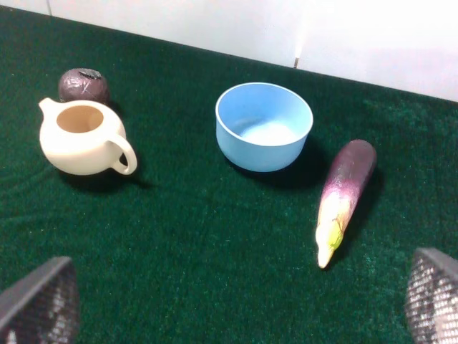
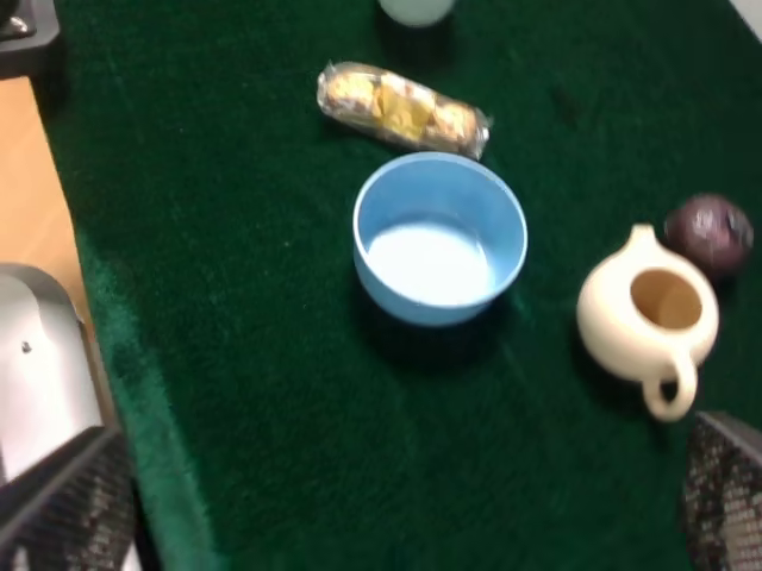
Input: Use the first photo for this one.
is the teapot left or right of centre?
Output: left
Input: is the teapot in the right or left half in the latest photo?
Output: right
